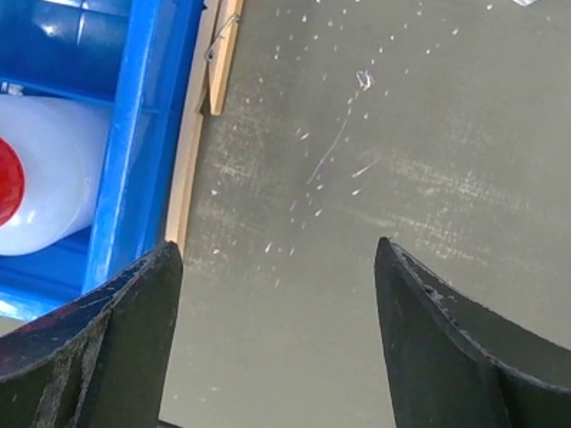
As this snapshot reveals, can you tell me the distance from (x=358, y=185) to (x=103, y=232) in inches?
5.32

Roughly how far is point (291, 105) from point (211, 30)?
56 mm

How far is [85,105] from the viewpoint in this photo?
26.3cm

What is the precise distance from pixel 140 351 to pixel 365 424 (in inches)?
9.33

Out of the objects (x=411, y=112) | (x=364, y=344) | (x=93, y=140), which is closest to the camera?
(x=93, y=140)

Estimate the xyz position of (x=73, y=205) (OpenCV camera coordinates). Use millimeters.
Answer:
(-84, -4, 223)

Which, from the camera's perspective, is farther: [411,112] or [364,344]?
[364,344]

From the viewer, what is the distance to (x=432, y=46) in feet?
0.928

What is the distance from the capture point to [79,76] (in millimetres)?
292

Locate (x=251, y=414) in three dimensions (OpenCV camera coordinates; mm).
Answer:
(-19, 112, 321)

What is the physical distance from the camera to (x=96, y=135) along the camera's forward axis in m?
0.244

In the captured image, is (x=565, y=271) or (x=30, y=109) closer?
(x=30, y=109)

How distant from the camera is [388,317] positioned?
0.434 feet

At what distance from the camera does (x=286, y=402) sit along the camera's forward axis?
318 mm

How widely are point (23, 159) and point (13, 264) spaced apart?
0.064 m

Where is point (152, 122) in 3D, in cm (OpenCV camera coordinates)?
(-5.7, -3.9, 23.9)

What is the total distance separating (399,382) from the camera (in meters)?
0.121

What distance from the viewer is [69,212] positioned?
22.2cm

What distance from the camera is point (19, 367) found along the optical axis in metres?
0.072

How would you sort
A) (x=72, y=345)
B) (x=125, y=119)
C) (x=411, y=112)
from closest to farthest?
(x=72, y=345) → (x=125, y=119) → (x=411, y=112)

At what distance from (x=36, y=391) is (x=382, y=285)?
0.303 ft

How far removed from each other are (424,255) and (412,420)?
19.7 cm
